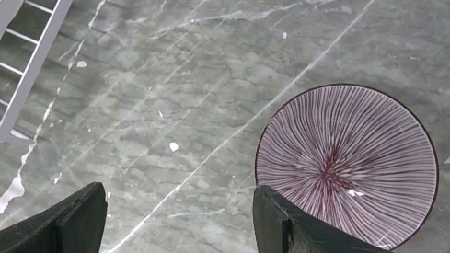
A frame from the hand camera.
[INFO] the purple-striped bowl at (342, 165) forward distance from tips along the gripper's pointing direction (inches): 3.2
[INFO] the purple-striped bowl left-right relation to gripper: right
